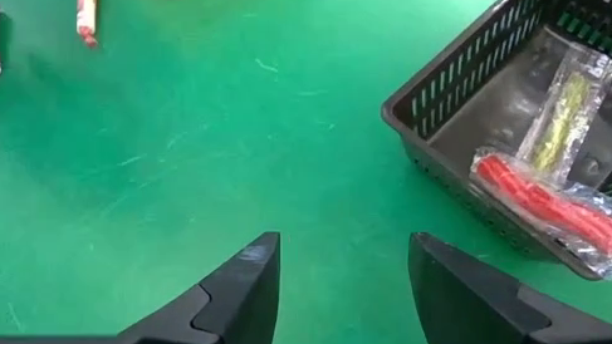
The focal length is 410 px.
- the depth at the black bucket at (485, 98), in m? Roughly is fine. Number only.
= 0.24
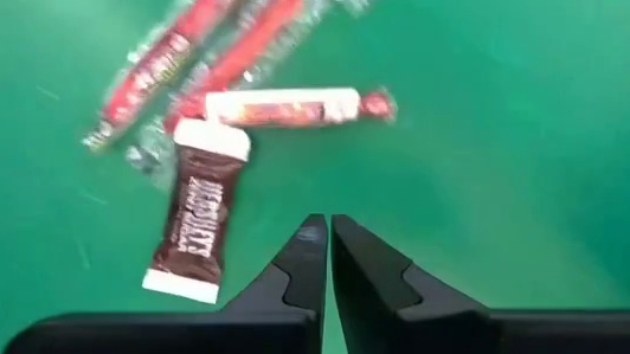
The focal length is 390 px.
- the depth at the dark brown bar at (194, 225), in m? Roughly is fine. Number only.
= 0.17
